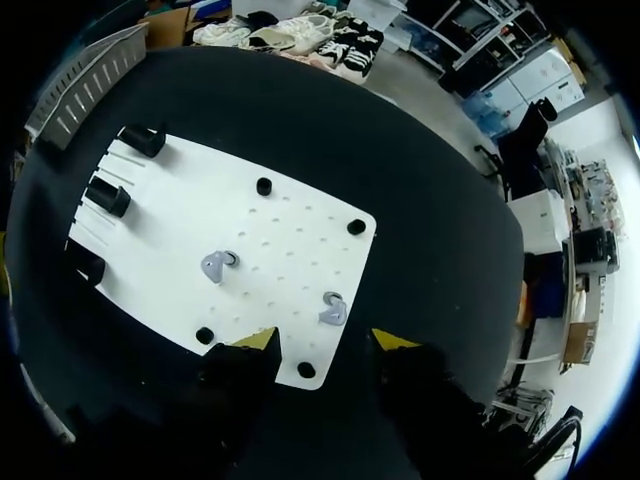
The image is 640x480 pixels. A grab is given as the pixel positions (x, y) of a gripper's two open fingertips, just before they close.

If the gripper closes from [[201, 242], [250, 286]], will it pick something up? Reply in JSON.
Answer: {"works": true}

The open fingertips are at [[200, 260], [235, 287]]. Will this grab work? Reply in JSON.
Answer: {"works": true}

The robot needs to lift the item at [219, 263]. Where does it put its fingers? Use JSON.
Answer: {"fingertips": [[203, 249], [244, 280]]}

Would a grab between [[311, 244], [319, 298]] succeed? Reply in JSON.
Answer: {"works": false, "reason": "finger_hits_object"}

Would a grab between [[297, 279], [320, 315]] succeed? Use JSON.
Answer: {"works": false, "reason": "finger_hits_object"}

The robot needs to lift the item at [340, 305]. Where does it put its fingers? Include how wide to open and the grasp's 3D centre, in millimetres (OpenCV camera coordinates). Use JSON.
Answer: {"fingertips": [[315, 292], [333, 329]], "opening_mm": 31, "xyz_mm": [0, 44, 151]}

